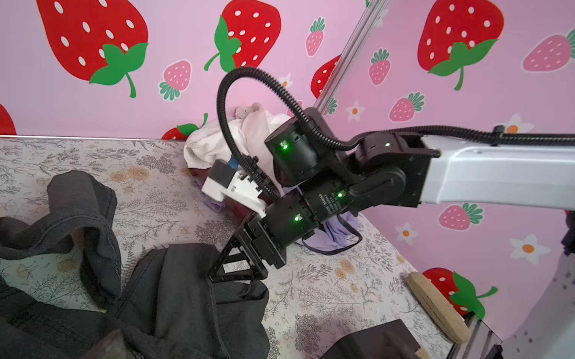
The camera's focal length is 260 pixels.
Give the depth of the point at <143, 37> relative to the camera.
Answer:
0.474 m.
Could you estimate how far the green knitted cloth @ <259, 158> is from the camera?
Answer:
There isn't a green knitted cloth in this view.
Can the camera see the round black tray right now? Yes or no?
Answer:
No.
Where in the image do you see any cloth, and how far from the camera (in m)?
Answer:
<16, 315>, 0.227 m
